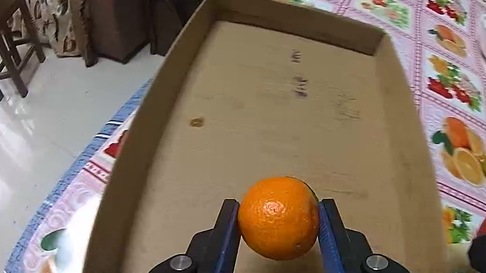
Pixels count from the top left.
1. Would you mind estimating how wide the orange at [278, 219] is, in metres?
About 0.032 metres.
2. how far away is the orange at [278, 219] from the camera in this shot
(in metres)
About 0.101 metres.
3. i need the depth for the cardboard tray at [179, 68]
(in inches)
About 9.3 inches.
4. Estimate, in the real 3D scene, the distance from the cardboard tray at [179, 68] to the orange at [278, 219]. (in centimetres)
About 18.2 centimetres.
